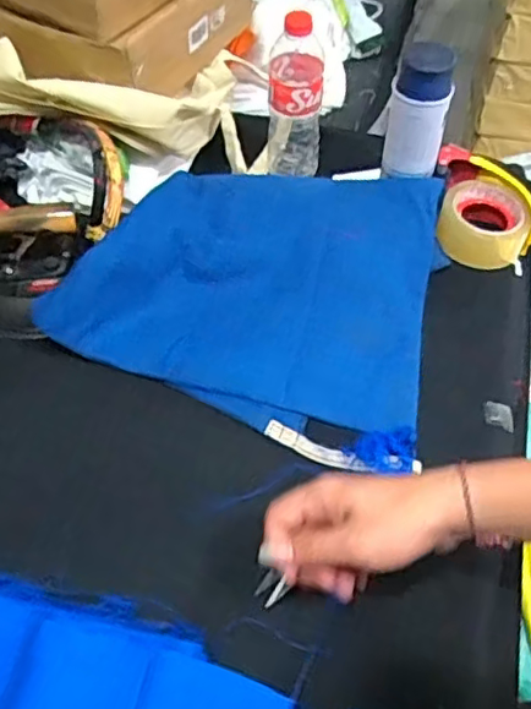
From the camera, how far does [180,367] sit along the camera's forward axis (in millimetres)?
712

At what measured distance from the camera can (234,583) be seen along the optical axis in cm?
59.0

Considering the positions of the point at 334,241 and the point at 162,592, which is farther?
the point at 334,241

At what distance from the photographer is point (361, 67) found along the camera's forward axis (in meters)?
1.136

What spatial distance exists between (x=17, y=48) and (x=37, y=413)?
15.58 inches

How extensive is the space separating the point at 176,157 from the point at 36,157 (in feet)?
0.552

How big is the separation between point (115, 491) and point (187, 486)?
0.067 meters

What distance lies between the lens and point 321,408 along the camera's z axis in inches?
26.88

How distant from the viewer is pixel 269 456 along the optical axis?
657 millimetres

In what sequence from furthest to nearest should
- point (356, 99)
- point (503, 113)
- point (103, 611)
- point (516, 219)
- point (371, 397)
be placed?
point (503, 113), point (356, 99), point (516, 219), point (371, 397), point (103, 611)

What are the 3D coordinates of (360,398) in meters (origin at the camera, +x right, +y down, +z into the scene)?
(0.091, 0.041, 0.694)

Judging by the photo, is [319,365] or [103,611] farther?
[319,365]

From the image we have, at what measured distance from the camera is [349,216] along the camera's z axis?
831 millimetres

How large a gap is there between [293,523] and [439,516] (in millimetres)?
104

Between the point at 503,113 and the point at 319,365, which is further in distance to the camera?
the point at 503,113

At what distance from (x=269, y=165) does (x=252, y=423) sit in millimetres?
406

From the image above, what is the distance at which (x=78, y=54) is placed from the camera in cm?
73.6

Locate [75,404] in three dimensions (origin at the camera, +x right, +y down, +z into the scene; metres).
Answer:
(-0.184, 0.047, 0.704)

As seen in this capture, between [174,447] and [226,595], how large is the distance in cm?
14.7

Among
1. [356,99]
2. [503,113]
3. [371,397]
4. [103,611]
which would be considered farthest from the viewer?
[503,113]

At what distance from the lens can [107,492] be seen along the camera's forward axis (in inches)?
25.83

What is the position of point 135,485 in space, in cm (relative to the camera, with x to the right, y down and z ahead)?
(-11.7, 11.6, 65.9)

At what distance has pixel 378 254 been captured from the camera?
0.820m
